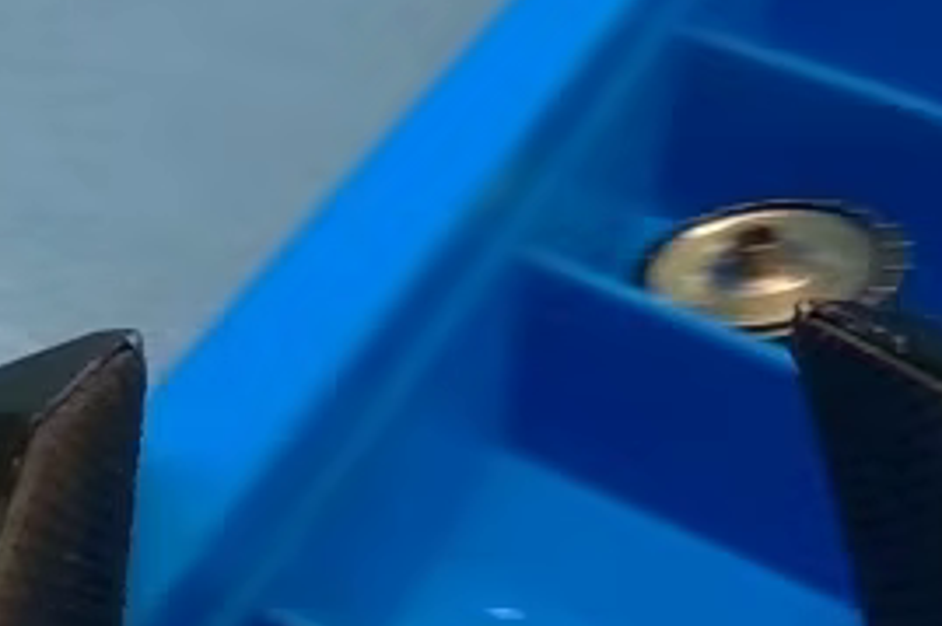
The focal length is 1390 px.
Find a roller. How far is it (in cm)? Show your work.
Position in the image: (768, 264)
Opposite edges: (642, 269), (905, 269)
Apparent span = 905 - 642 = 263 px
Physical span ~ 3.0 cm
Depth = focal length * physical span / apparent span = 1390 * 3.0 / 263 = 15.9 cm
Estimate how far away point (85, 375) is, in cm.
9.5
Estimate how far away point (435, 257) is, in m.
0.131
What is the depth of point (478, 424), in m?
0.166
